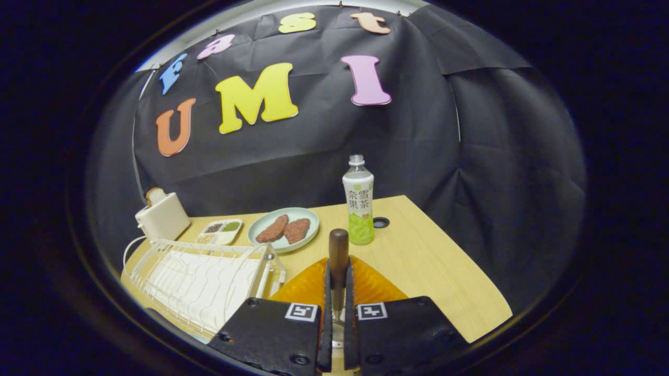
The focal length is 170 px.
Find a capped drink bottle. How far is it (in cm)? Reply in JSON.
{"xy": [358, 209], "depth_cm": 30.9}
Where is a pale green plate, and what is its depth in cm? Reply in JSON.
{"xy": [284, 227], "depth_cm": 42.4}
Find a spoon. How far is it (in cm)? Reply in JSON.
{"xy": [338, 260], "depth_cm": 10.9}
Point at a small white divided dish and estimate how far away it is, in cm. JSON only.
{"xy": [220, 231], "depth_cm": 43.6}
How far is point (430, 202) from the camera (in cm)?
69.8
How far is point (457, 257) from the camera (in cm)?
25.5
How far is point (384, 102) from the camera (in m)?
0.54
